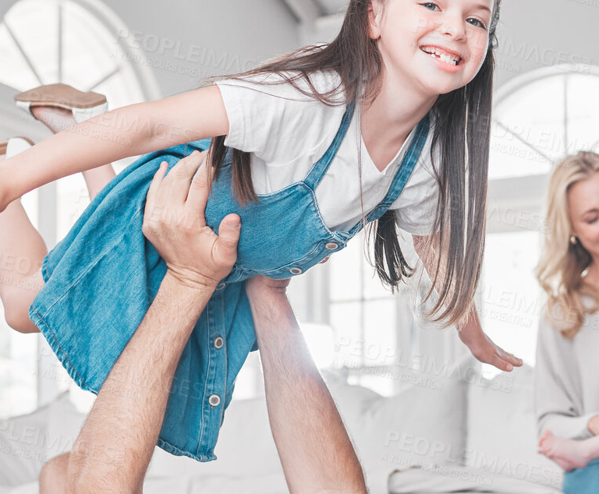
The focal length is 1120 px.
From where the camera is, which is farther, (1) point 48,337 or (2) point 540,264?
(2) point 540,264

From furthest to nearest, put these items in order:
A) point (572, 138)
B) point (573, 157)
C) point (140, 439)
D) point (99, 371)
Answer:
point (572, 138), point (573, 157), point (99, 371), point (140, 439)

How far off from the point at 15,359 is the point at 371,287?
2163mm

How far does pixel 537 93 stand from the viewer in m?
5.89

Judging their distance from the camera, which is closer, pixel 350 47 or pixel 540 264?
pixel 350 47

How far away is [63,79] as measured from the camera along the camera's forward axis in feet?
16.1

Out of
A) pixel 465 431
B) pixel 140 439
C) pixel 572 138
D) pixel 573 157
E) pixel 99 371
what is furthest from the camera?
pixel 572 138

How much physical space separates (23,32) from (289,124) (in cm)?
378

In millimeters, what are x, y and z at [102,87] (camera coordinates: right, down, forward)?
(-883, -718, 5168)

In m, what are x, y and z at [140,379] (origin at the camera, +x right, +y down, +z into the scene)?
(-0.17, 0.14, 1.20)

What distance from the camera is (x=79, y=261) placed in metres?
1.41

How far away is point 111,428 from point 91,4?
4104 millimetres

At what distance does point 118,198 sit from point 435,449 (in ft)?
6.49

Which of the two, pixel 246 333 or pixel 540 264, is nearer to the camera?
pixel 246 333

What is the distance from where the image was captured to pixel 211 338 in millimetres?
1448

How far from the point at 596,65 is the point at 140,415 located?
16.1 ft

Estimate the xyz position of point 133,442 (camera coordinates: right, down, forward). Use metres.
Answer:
(-0.17, 0.20, 1.17)

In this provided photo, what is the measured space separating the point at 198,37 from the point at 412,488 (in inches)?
144

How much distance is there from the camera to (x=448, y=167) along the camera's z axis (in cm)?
136

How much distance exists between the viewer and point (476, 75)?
134 cm

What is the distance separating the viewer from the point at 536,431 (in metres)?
3.01

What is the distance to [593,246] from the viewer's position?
2.64 m

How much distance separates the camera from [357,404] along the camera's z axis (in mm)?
3374
